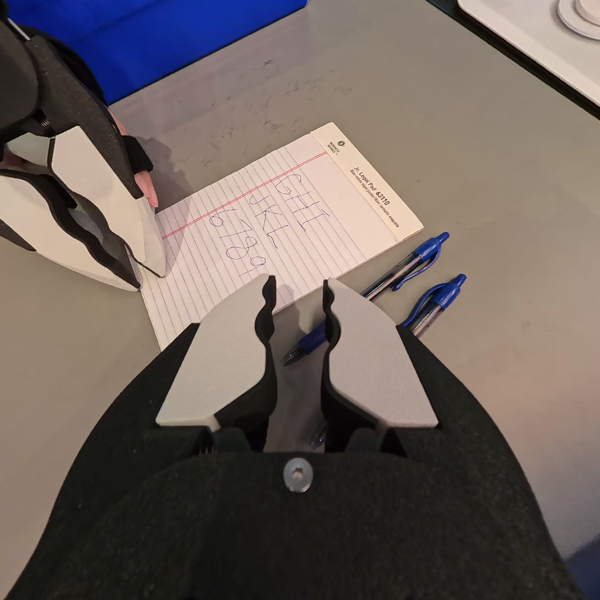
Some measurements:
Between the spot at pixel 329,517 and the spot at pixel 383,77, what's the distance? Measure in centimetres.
Measured point to point, the spot at pixel 329,517 and the spot at pixel 383,77 are 31.8 cm apart.
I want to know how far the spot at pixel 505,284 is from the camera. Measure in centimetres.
The image puts the spot at pixel 505,284 at a depth of 16.5 cm.
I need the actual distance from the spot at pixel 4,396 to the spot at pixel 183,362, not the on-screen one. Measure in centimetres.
In the real scene, the spot at pixel 4,396 and the spot at pixel 183,362 are separated by 21.0 cm, point to point.
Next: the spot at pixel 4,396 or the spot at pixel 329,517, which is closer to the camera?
Weighing the spot at pixel 4,396 against the spot at pixel 329,517 for camera distance, the nearer is the spot at pixel 329,517.
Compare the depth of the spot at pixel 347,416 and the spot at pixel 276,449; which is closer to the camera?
Of the two, the spot at pixel 347,416 and the spot at pixel 276,449, the one nearest the camera is the spot at pixel 347,416.
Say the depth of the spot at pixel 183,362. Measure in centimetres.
The spot at pixel 183,362 is at a depth of 7.6 cm.
